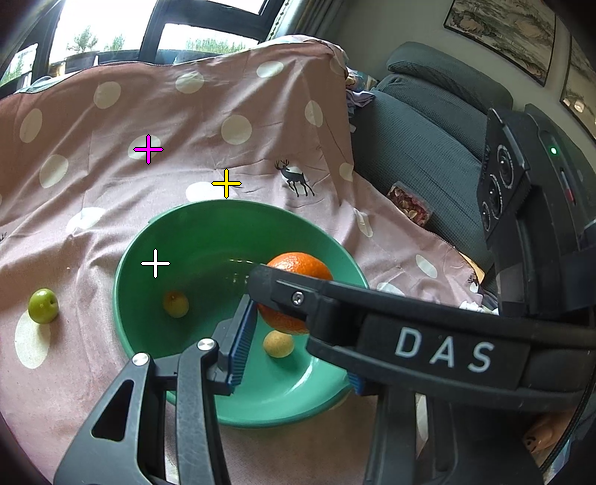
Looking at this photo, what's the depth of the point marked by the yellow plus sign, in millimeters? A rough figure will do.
375 mm
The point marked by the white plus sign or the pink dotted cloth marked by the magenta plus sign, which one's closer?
The point marked by the white plus sign
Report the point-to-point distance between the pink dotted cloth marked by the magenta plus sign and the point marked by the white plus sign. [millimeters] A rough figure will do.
298 mm
